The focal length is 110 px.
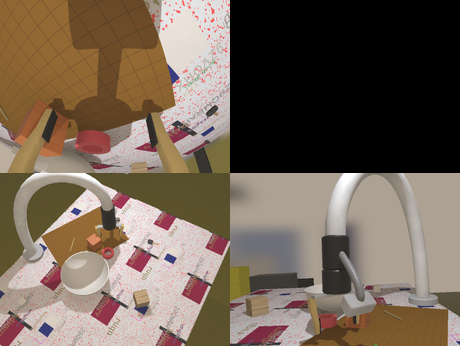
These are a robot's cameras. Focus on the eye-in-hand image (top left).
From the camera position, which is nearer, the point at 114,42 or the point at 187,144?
the point at 114,42

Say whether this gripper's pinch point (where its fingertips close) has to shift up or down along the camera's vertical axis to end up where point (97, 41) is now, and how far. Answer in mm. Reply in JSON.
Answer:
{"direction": "up", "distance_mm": 57}

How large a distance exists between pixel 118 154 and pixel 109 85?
20.1cm

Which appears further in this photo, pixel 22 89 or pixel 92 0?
pixel 22 89

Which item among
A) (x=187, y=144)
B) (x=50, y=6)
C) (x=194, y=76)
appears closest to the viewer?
(x=50, y=6)

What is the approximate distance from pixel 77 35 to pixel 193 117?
0.624ft

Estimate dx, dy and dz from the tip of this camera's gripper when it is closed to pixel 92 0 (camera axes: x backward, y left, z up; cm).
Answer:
(3.7, 0.1, 8.0)

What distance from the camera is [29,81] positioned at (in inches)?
3.60

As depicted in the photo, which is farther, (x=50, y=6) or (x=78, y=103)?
(x=78, y=103)

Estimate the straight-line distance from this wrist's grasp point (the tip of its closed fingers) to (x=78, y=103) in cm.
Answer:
3.2

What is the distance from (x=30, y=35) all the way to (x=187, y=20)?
0.402 ft

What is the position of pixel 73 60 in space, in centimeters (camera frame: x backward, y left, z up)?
(-8.1, 3.2, 2.0)

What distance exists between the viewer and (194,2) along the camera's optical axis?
0.052 metres

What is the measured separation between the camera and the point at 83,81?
9.4 centimetres

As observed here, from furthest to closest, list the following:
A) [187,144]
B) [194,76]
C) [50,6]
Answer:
[187,144] > [194,76] > [50,6]

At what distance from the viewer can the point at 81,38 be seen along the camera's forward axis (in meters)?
0.072

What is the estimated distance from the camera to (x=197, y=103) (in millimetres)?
123

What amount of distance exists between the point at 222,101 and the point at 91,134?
0.220 meters

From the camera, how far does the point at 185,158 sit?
1.554 metres

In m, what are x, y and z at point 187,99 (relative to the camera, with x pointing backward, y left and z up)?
(-0.115, -0.087, -0.015)

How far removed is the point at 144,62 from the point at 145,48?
11 mm

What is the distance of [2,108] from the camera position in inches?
4.74

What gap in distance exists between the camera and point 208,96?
11.6 cm

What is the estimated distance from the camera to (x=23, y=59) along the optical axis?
76 mm

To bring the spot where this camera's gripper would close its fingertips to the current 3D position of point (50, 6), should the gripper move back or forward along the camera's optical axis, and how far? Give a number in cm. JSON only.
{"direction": "back", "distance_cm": 3.9}

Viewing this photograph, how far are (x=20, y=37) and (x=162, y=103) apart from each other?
0.153 m

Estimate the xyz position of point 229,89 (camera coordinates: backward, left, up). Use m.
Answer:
(-0.112, -0.182, -0.005)
